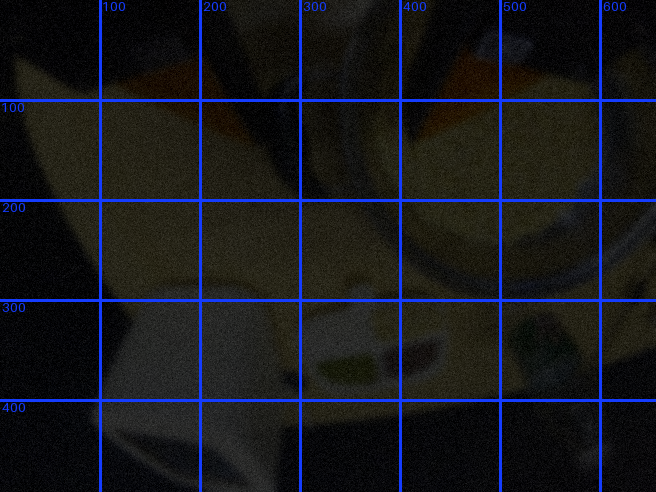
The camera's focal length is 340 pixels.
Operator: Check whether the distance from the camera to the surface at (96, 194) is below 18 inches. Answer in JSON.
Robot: {"value": true}
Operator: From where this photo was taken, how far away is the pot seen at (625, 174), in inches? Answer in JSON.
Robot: {"value_in": 7.9}
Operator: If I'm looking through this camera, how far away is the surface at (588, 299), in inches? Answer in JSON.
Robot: {"value_in": 13.7}
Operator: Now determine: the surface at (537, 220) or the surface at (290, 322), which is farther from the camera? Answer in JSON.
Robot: {"value": "surface at (290, 322)"}
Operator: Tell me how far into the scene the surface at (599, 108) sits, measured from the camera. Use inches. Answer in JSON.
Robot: {"value_in": 7.5}
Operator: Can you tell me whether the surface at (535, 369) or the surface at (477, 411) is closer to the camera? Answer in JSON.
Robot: {"value": "surface at (535, 369)"}
